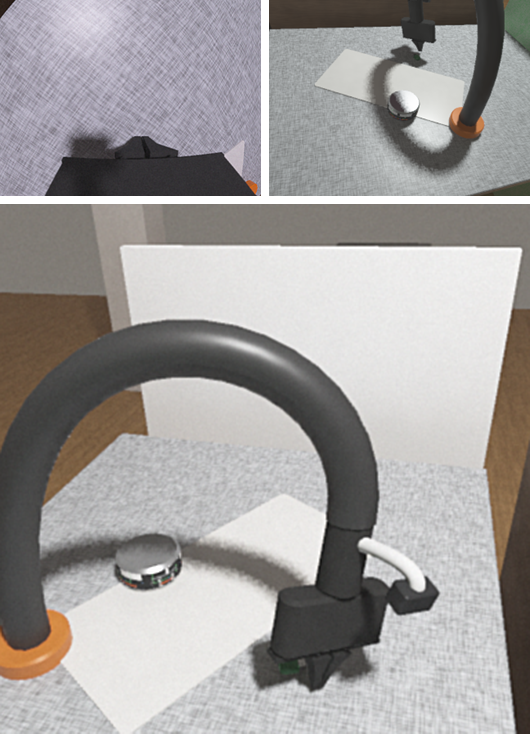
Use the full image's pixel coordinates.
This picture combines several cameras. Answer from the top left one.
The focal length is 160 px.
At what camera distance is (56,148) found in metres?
0.14

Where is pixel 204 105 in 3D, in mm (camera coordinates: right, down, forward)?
(93, 9, 185)

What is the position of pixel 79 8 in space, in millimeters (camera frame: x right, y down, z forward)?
(-48, -86, 132)

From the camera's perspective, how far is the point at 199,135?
0.19m

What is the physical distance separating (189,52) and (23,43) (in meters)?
0.17

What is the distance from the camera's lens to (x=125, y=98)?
156 mm

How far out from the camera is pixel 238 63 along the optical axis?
196mm

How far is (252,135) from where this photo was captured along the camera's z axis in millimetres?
232

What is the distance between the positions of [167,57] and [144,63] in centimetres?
2.7

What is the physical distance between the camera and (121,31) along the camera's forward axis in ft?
0.48

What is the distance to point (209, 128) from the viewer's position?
0.632ft

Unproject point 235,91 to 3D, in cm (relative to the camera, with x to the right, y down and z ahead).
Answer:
(15.4, -1.1, 19.9)

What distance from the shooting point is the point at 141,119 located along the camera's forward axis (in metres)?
0.16

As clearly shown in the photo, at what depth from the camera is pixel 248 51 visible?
0.658ft

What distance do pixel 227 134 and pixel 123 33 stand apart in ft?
0.66
